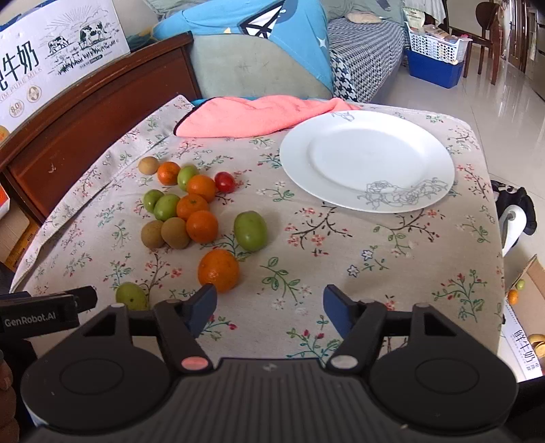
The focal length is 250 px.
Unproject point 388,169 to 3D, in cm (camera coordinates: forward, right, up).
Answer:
(24.9, 13.0, 6.5)

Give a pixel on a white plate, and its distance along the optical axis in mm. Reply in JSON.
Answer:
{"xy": [422, 150], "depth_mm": 258}

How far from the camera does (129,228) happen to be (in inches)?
10.58

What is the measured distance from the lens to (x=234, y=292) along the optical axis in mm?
192

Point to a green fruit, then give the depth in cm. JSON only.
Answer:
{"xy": [250, 231], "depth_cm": 20.2}

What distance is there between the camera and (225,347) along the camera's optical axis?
0.544 feet

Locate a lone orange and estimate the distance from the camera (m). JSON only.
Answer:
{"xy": [218, 269], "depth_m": 0.179}

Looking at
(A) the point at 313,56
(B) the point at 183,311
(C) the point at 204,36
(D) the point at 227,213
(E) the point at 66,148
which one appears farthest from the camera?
(C) the point at 204,36

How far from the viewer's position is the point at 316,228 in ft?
0.714

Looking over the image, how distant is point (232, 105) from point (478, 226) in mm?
382

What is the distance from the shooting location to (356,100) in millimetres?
507

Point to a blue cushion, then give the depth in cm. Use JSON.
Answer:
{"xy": [272, 30], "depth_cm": 35.5}

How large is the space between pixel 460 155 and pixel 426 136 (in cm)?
5.5

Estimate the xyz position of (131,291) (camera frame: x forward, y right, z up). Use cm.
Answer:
(18.4, -11.3, -5.1)

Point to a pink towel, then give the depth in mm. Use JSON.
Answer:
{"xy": [252, 115], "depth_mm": 349}

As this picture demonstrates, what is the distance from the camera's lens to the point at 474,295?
0.149 metres

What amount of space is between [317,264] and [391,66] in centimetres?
122.7

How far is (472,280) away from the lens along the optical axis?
0.158m

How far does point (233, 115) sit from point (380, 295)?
323mm

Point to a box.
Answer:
[525,290]

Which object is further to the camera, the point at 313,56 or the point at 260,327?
the point at 313,56

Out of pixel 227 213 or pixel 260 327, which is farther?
pixel 227 213

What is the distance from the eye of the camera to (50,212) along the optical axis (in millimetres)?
317
